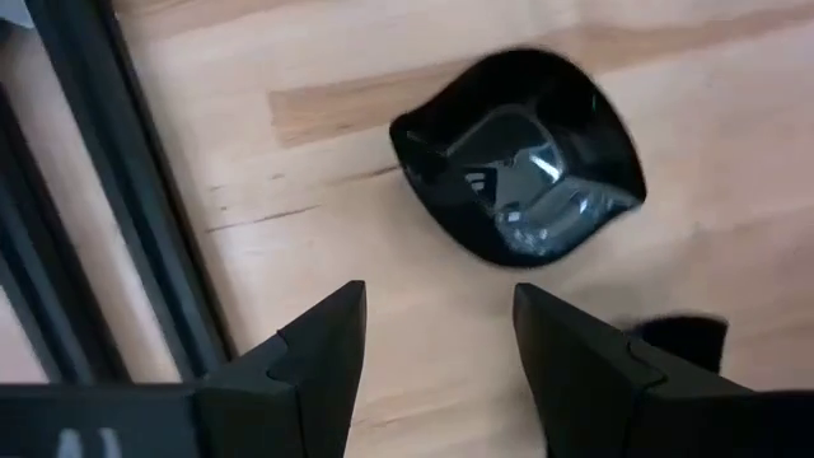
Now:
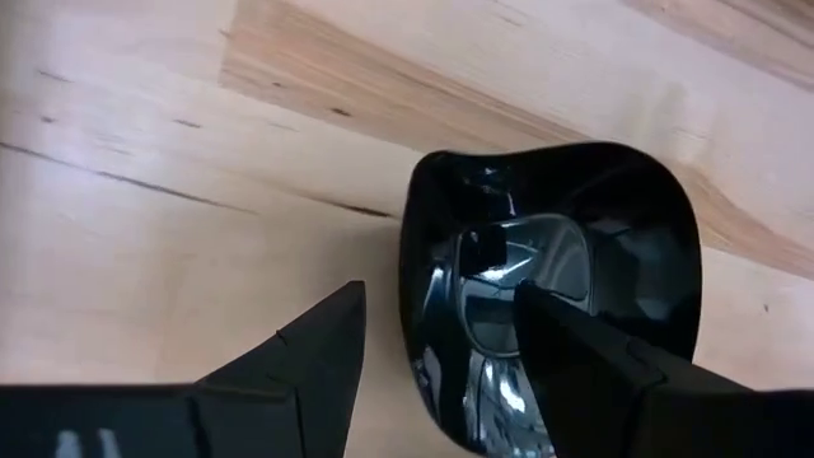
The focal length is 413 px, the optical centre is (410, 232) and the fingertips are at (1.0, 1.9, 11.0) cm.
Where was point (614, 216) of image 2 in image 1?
[535, 93]
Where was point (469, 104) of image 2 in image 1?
[404, 81]
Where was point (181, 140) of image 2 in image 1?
[280, 185]
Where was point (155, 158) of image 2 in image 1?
[274, 200]
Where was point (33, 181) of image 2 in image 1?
[232, 240]
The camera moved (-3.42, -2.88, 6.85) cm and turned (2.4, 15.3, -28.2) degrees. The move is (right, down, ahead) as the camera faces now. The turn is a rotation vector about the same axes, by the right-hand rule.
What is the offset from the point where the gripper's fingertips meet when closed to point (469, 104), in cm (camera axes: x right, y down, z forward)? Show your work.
Same point in image 1: (404, 81)
Lens distortion: small
Without the rotation = (404, 81) rotated by (-2.4, -15.3, 28.2) degrees = (366, 86)
Shift in x = 366 - 469 = -103 px
Pixels from centre = 366 - 410 = -44 px
Depth = (focal length * move right - pixels from centre * move ahead) / shift = (413 * (-3.42) - (-44) * 6.85) / (-103) = (-1412.46 - (-301.4)) / (-103) = -1111.06 / (-103) = 10.8 cm
Right of the camera = (x - centre x) * depth / focal length = (469 - 410) * 10.8 / 413 = 1.5 cm
Down from the camera = (y - centre y) * depth / focal length = (104 - 232) * 10.8 / 413 = -3.3 cm
From the fingertips = (right, down, depth) - fingertips = (1.5, -3.3, 10.8) - (1.0, 1.9, 11.0) = (0.5, -5.2, -0.2) cm
Is that point where the fingertips would close? no
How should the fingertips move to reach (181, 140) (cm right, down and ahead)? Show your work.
Same point in image 1: (280, 185)
Lens distortion: small
Without the rotation = (280, 185) rotated by (-2.4, -15.3, 28.2) degrees = (191, 107)
Shift in y = 107 - 140 = -33 px
Pixels from centre = 107 - 232 = -125 px
Depth = (focal length * move down - pixels from centre * move ahead) / shift = (413 * (-2.88) - (-125) * 6.85) / (-33) = (-1189.44 - (-856.25)) / (-33) = -333.19 / (-33) = 10.1 cm
Right of the camera = (x - centre x) * depth / focal length = (181 - 410) * 10.1 / 413 = -5.6 cm
Down from the camera = (y - centre y) * depth / focal length = (140 - 232) * 10.1 / 413 = -2.2 cm
From the fingertips = (right, down, depth) - fingertips = (-5.6, -2.2, 10.1) - (1.0, 1.9, 11.0) = (-6.6, -4.1, -0.9) cm
Is that point where the fingertips would close? no
